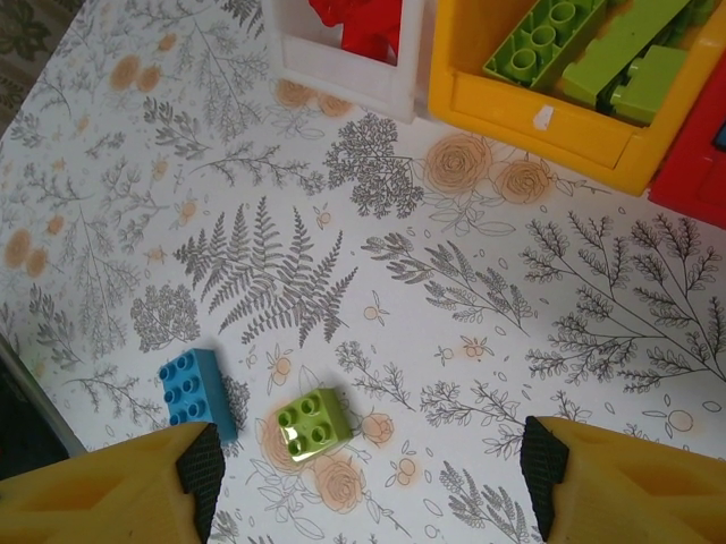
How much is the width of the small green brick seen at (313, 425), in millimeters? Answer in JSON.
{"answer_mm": 35}
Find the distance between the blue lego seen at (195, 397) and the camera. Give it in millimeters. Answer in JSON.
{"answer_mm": 280}
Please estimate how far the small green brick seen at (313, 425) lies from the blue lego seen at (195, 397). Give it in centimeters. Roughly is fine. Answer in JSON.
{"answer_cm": 9}
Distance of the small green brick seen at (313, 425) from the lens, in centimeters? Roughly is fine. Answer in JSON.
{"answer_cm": 24}
